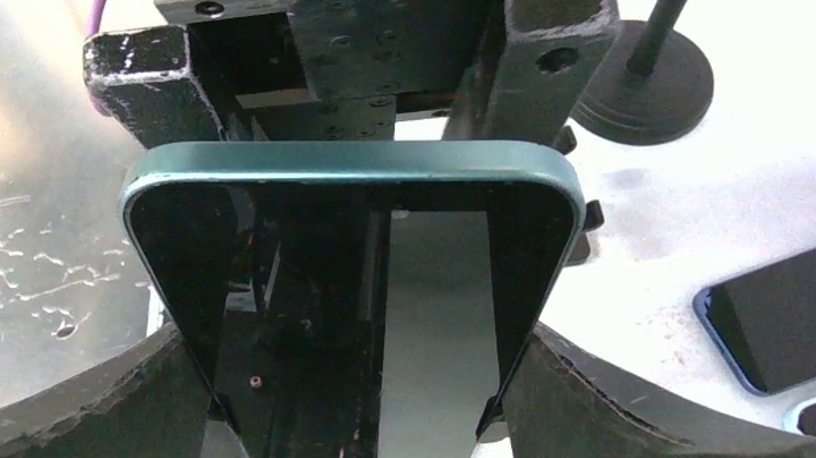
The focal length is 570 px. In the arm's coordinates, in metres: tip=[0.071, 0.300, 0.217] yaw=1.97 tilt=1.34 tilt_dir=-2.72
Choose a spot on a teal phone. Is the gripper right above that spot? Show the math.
Teal phone: at (354, 261)
Spot straight below the gripper: (354, 317)
Error right in the picture: about 0.007 m
Error up in the picture: about -0.009 m, after correcting for the viewing angle (in raw pixels, the point is above the landing spot)
Picture right, in the arm's axes = (cos(yaw), sin(yaw)) = (cos(1.97), sin(1.97)) = (-0.389, 0.921)
Picture up, in the arm's axes = (-sin(yaw), cos(yaw)) = (-0.921, -0.389)
Move = error right * picture right + error up * picture up = 0.007 * (-0.389, 0.921) + (-0.009) * (-0.921, -0.389) = (0.006, 0.010) m
Goal = tip + move = (0.071, 0.300) + (0.006, 0.010) = (0.077, 0.310) m
Length of the move = sqrt(0.006^2 + 0.010^2) = 0.012 m
Lined up (within 0.02 m)? 0.012 < 0.02, so yes
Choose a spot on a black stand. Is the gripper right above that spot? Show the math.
Black stand: at (642, 106)
Spot straight below the gripper: (354, 317)
Error right in the picture: about 0.185 m
Error up in the picture: about 0.223 m
Picture right, in the arm's axes = (cos(yaw), sin(yaw)) = (cos(1.97), sin(1.97)) = (-0.389, 0.921)
Picture up, in the arm's axes = (-sin(yaw), cos(yaw)) = (-0.921, -0.389)
Move = error right * picture right + error up * picture up = 0.185 * (-0.389, 0.921) + 0.223 * (-0.921, -0.389) = (-0.277, 0.084) m
Goal = tip + move = (0.071, 0.300) + (-0.277, 0.084) = (-0.206, 0.384) m
Length of the move = sqrt((-0.277)^2 + 0.084^2) = 0.289 m
Lined up (within 0.02 m)? 0.289 >= 0.02, so no
